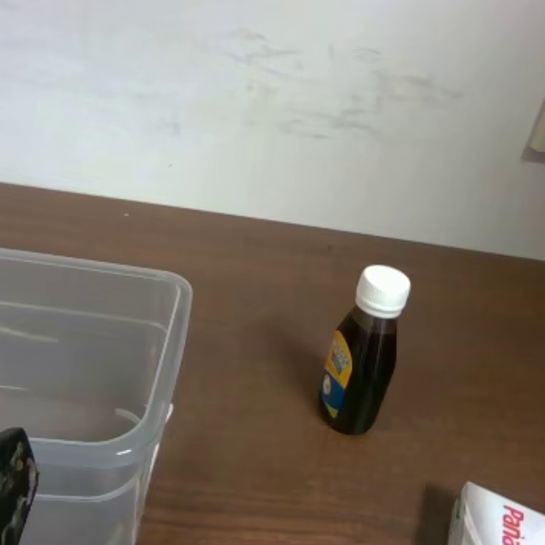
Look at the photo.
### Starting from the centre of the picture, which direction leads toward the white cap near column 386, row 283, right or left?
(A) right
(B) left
A

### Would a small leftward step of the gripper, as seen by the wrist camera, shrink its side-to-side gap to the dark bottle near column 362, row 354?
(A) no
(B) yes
A

